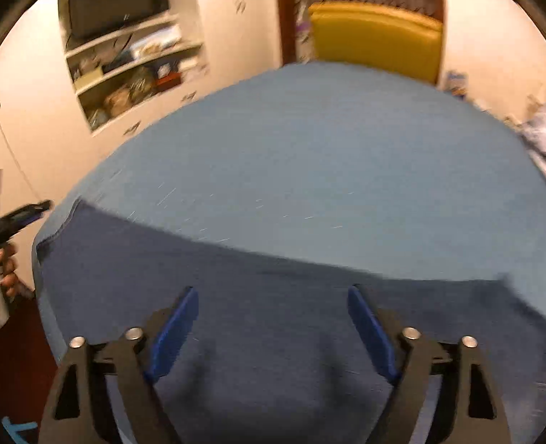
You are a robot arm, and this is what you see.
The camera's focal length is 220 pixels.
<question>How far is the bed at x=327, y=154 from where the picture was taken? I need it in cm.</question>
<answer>The bed at x=327, y=154 sits 32.9 centimeters from the camera.</answer>
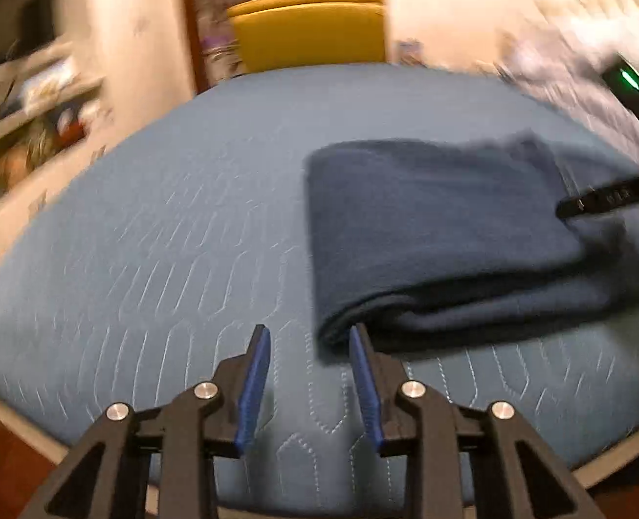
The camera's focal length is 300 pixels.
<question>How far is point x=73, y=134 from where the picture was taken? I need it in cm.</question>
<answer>Point x=73, y=134 sits 103.9 centimeters from the camera.</answer>
